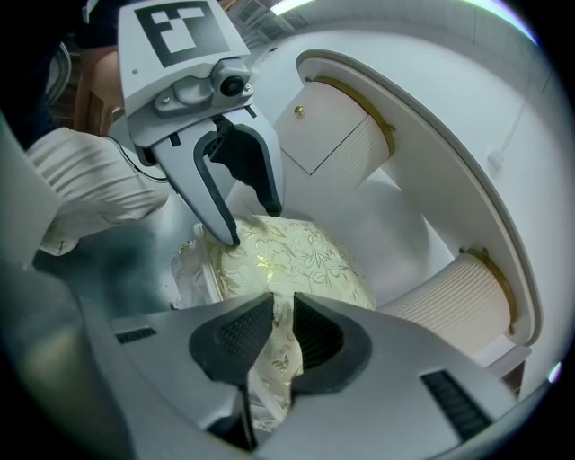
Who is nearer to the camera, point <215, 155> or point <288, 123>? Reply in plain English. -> In the depth comparison of point <215, 155> and point <288, 123>, the closer one is point <215, 155>.
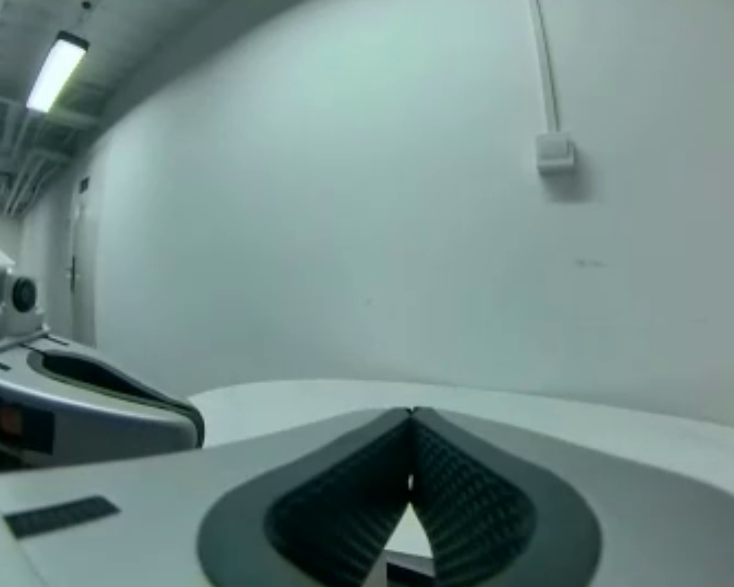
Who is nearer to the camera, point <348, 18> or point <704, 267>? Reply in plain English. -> In the depth comparison of point <348, 18> and point <704, 267>, the closer one is point <704, 267>.
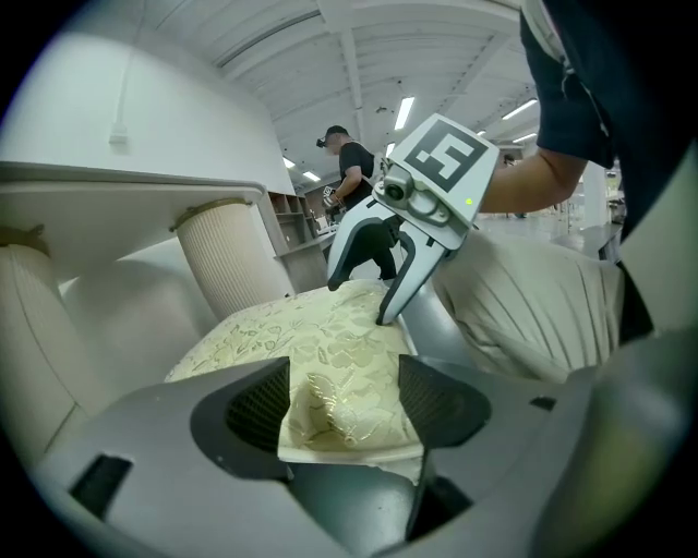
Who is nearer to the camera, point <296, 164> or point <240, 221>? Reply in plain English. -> In the depth comparison of point <296, 164> and point <240, 221>, the closer one is point <240, 221>.
